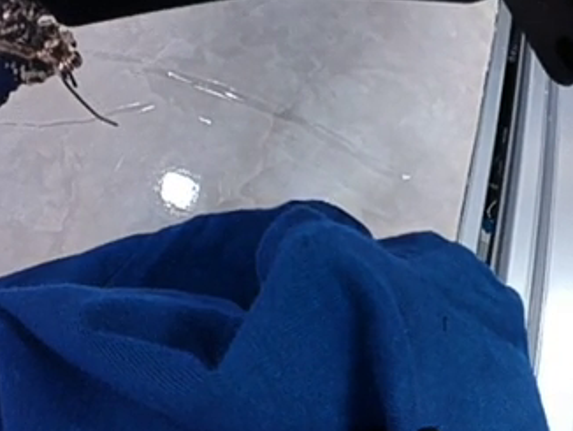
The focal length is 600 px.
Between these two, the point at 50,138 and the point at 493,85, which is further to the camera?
the point at 493,85

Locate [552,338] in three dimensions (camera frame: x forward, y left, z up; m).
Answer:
(0.233, -0.106, -0.053)

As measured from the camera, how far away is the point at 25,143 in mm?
241

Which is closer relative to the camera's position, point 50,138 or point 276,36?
point 50,138

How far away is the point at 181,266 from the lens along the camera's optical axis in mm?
211

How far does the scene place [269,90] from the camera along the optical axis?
276 millimetres

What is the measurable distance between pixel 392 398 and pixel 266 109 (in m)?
0.200

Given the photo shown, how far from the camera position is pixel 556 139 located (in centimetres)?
29.0

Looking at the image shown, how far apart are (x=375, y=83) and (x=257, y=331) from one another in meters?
0.219

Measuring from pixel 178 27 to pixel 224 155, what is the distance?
0.255 feet

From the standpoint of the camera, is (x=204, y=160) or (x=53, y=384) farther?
(x=204, y=160)

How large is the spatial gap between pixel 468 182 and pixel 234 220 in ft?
0.362

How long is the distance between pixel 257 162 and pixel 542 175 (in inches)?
5.34

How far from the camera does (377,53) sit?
0.986 ft

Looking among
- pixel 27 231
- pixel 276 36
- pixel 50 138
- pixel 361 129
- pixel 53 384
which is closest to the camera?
pixel 53 384

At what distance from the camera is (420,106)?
0.942 feet

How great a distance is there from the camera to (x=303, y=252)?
97 millimetres

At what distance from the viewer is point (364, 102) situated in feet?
0.925

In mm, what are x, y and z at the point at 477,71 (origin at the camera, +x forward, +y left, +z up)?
(307, -100, 75)

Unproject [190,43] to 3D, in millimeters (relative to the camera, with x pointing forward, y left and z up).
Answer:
(284, 47, 80)

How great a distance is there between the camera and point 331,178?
25.7 cm

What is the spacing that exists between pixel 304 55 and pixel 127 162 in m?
0.104

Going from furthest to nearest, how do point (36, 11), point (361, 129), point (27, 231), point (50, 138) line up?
point (361, 129), point (50, 138), point (27, 231), point (36, 11)
